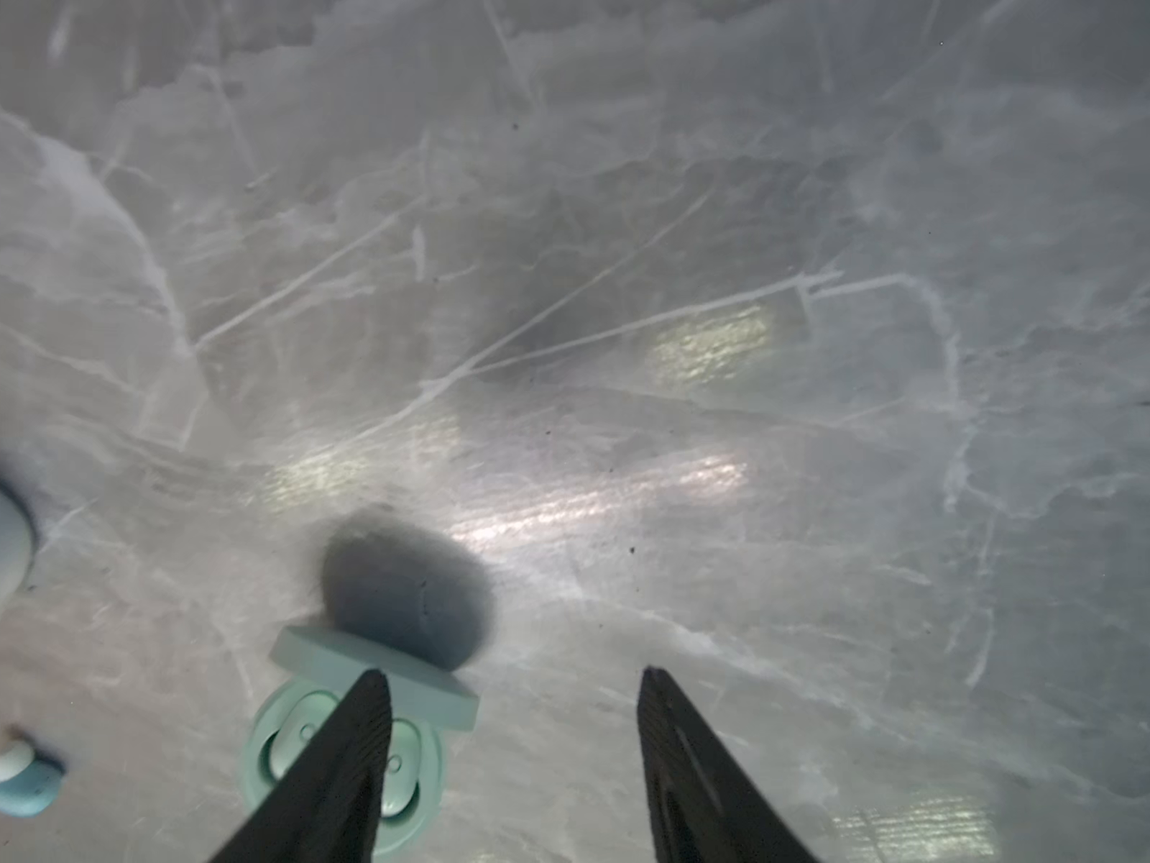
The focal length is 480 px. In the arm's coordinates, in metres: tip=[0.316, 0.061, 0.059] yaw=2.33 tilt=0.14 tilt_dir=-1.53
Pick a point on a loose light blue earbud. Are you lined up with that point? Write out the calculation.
Loose light blue earbud: pixel (21, 777)
Spot straight below the gripper: (526, 542)
Gap right in the picture ≈ -0.190 m
Gap up in the picture ≈ -0.106 m
Picture right, in the arm's axes = (cos(yaw), sin(yaw)) = (cos(2.33), sin(2.33)) = (-0.688, 0.725)
Picture up, in the arm's axes = (-sin(yaw), cos(yaw)) = (-0.725, -0.688)
Move = gap right × picture right + gap up × picture up = -0.190 × (-0.688, 0.725) + (-0.106) × (-0.725, -0.688) = (0.208, -0.065) m
Goal = tip + move = (0.316, 0.061) + (0.208, -0.065) = (0.524, -0.004) m
Distance to move = √(0.208² + (-0.065)²) = 0.218 m
Lined up (within 0.02 m)? 0.218 ≥ 0.02, so no
